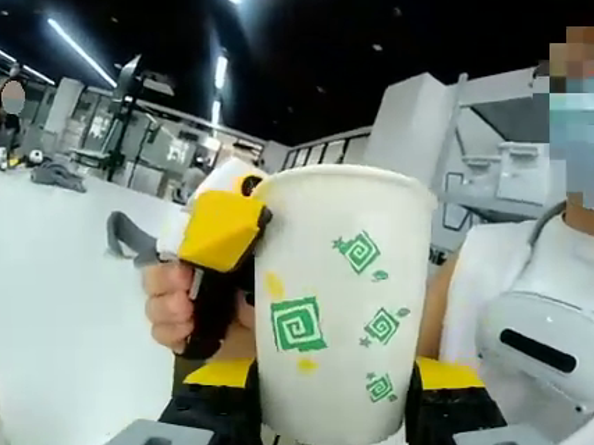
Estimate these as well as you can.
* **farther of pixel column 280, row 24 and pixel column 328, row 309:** pixel column 280, row 24
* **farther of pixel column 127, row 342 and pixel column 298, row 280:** pixel column 127, row 342
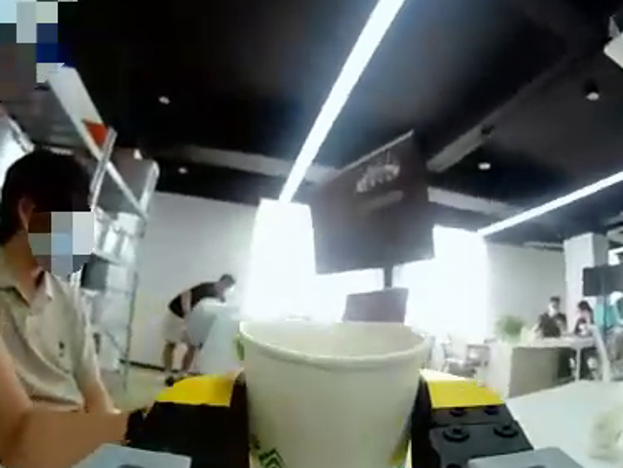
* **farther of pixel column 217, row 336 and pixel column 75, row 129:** pixel column 75, row 129
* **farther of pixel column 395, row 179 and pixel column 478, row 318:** pixel column 478, row 318
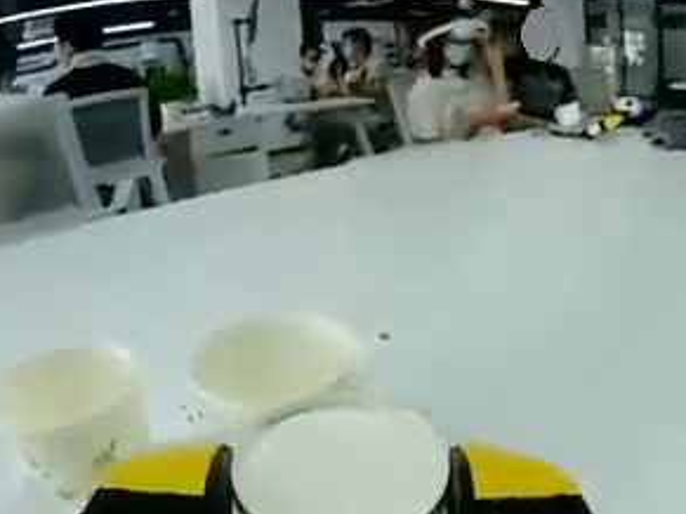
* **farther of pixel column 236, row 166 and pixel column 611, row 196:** pixel column 236, row 166
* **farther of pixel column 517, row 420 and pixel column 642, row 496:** pixel column 517, row 420
